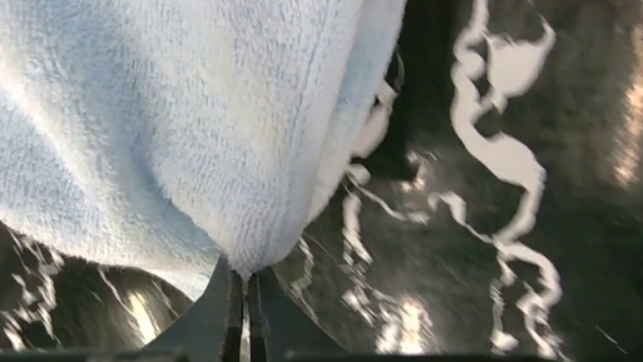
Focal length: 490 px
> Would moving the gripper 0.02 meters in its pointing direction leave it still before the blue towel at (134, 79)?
yes
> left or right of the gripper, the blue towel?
left
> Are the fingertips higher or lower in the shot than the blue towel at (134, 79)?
lower
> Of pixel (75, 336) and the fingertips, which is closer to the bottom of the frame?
pixel (75, 336)
